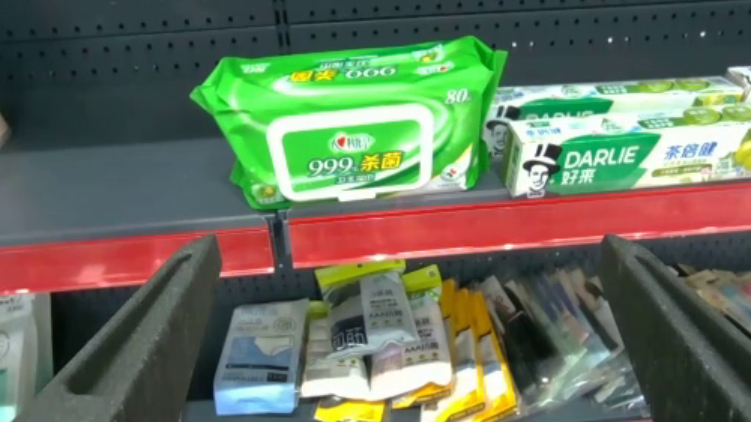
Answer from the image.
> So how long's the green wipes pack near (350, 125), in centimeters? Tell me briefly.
About 18.0 cm, I think.
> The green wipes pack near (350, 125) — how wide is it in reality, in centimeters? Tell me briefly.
Maybe 10.6 cm.
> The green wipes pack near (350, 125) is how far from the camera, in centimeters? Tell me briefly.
Its depth is about 33.4 cm.
